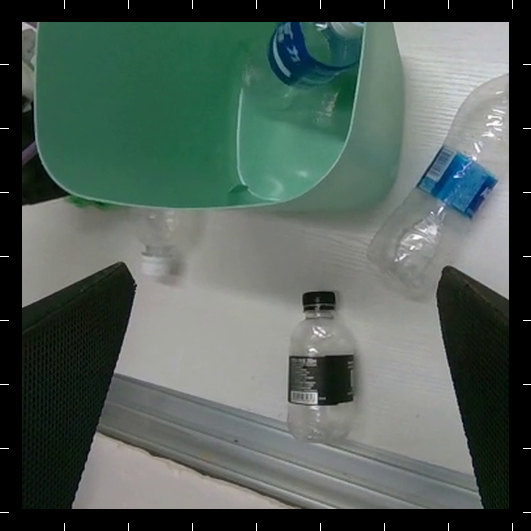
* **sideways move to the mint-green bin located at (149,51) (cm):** 11.9 left
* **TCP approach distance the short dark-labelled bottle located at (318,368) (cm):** 10.3
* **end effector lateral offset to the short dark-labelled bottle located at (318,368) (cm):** 1.8 right
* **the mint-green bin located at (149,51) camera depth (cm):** 40.5
